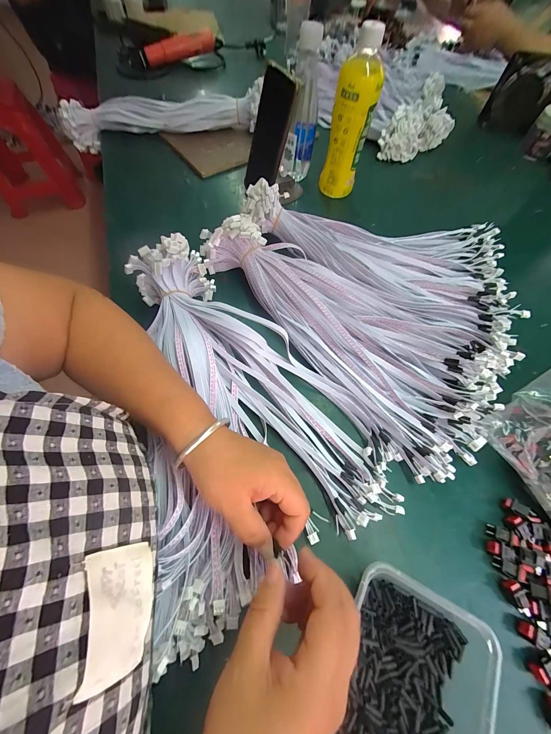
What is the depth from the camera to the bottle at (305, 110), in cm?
45.4
